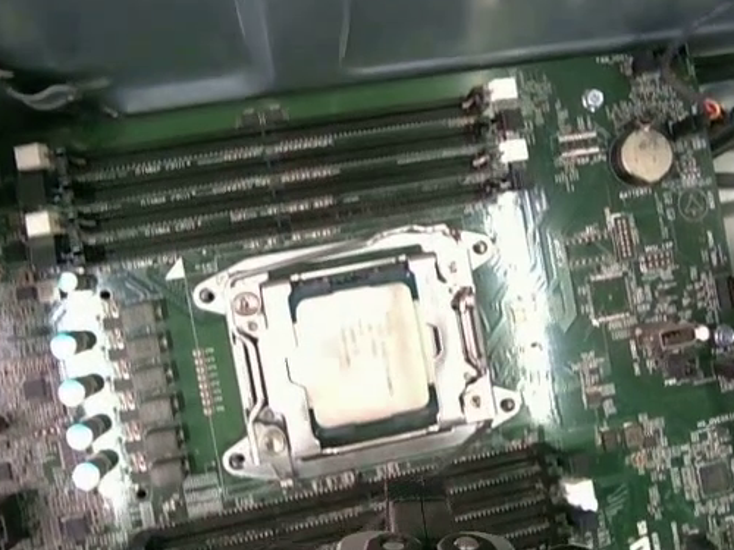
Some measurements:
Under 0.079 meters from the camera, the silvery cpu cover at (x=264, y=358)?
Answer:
No.
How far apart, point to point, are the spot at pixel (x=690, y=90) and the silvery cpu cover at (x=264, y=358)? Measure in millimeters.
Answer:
170 millimeters.
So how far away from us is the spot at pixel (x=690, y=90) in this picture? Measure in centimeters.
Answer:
19.6 centimeters.
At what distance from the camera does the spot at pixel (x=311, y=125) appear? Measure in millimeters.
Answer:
197 millimeters.
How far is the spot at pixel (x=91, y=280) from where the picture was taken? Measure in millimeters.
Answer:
190 millimeters.
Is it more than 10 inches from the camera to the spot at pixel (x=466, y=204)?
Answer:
No.
